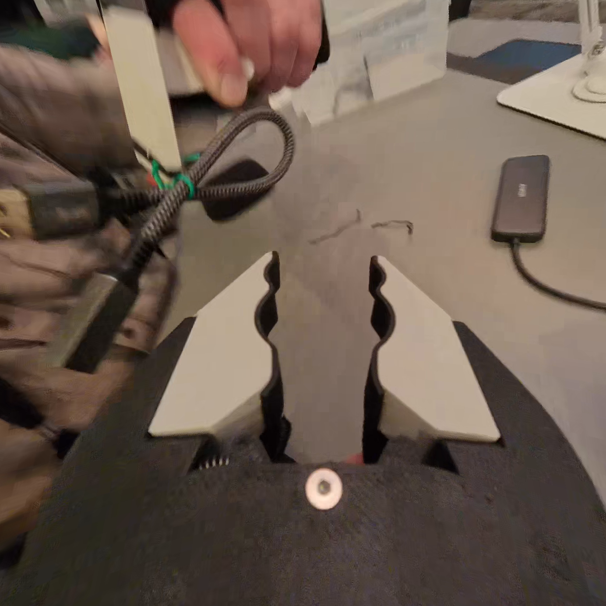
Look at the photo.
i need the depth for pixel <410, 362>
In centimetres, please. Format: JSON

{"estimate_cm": 7.8}

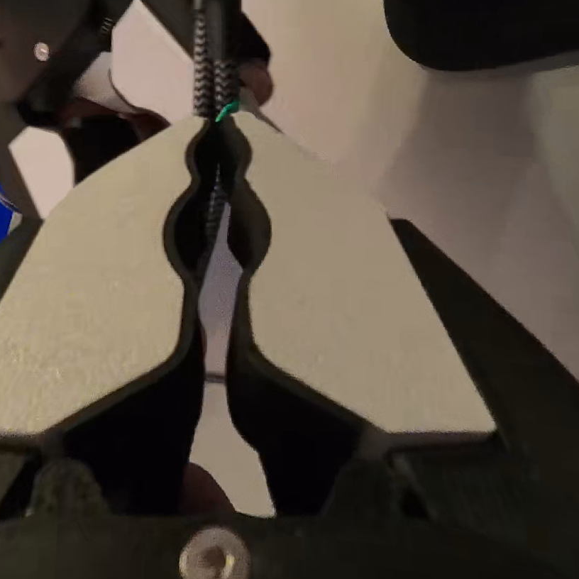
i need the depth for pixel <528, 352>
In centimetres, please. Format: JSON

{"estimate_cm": 8.0}

